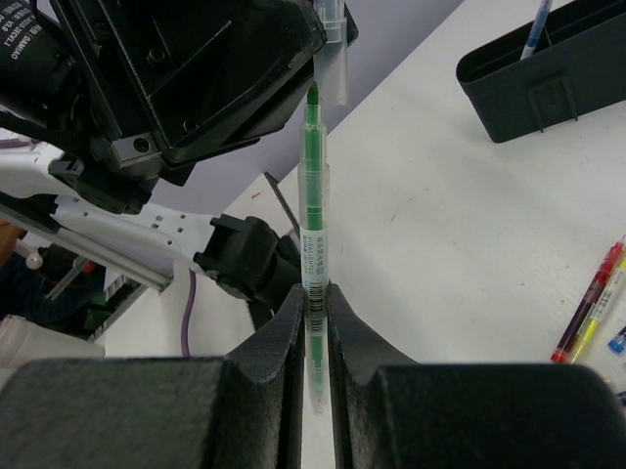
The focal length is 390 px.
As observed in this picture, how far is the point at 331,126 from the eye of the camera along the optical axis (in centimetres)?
71.5

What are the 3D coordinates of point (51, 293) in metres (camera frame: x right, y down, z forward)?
(-0.936, 0.185, 1.321)

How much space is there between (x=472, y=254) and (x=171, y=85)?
0.347m

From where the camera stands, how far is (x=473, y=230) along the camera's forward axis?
417mm

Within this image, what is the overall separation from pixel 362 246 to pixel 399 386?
1.540 feet

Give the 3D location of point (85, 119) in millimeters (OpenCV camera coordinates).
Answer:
(-132, -68, 213)

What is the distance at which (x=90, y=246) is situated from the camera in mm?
667

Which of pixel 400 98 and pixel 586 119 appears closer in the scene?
pixel 586 119

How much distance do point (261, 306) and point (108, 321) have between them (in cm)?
51.2

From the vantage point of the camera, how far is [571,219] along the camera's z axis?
358 mm

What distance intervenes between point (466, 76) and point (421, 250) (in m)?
0.198

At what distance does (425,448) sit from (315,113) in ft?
0.326

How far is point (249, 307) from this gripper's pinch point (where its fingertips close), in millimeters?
448

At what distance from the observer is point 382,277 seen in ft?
1.509

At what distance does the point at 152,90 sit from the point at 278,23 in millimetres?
63

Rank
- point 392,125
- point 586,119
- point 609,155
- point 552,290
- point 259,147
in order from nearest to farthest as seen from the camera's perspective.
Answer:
point 552,290 < point 609,155 < point 586,119 < point 392,125 < point 259,147

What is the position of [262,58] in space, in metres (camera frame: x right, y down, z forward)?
(-0.017, -0.055, 0.114)

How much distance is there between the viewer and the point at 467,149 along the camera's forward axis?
47.7cm

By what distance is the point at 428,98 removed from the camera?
0.569 meters

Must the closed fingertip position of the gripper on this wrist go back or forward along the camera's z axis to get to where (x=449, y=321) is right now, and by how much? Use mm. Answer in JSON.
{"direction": "forward", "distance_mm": 233}

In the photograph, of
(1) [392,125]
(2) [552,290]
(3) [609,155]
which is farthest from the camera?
(1) [392,125]

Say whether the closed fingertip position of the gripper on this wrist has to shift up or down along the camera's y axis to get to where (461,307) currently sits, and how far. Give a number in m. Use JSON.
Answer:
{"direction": "down", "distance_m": 0.049}

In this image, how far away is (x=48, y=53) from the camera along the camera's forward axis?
0.195 metres

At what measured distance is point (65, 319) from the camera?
1.551 m

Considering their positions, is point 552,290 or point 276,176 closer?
point 552,290

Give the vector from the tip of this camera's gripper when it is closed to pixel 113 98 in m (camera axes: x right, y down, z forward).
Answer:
(-0.080, -0.074, 0.001)

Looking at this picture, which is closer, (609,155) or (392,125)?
(609,155)
